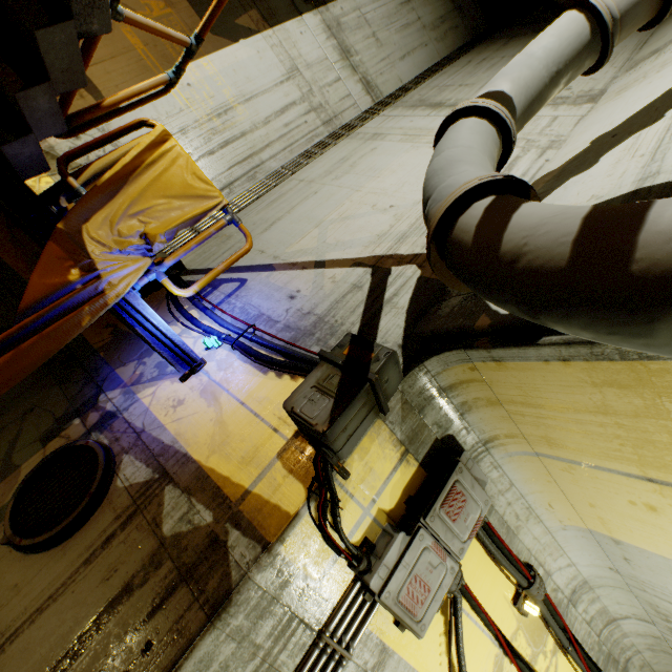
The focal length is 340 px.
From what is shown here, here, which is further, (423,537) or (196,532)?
(423,537)

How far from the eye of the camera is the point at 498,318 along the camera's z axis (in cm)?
225

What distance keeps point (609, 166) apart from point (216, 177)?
5177mm

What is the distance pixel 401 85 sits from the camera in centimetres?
768

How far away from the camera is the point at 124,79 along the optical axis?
4969 mm

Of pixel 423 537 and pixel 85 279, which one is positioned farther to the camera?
pixel 85 279

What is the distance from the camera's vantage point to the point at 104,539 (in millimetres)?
2361

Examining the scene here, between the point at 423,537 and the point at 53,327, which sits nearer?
the point at 423,537

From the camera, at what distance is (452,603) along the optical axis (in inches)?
103

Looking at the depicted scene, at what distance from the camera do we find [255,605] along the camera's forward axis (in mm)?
2008

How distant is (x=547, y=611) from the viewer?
3225 millimetres

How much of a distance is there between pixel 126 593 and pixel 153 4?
763 centimetres

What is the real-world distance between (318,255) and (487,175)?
253cm

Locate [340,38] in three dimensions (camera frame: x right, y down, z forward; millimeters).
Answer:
(98, -6153, 6945)

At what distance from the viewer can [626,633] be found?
3.82 meters

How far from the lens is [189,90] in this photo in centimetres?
541

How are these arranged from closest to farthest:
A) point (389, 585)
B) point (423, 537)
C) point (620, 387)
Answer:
point (620, 387)
point (389, 585)
point (423, 537)

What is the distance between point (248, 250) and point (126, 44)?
13.8ft

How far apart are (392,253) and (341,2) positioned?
6.89m

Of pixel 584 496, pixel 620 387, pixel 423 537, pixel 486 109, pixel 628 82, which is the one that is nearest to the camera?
pixel 620 387

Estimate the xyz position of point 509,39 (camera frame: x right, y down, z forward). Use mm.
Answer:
(4376, -7469, 8461)

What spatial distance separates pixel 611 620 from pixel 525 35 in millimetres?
11761

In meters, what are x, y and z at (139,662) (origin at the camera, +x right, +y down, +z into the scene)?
(-1.09, 1.80, 1.86)
